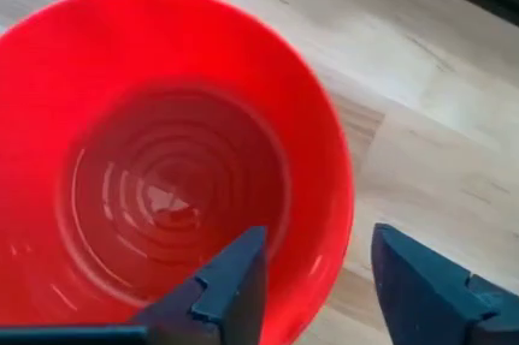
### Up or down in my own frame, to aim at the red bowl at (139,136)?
Up.

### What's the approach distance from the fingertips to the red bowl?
5 centimeters.

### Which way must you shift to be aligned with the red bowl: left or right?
Left.

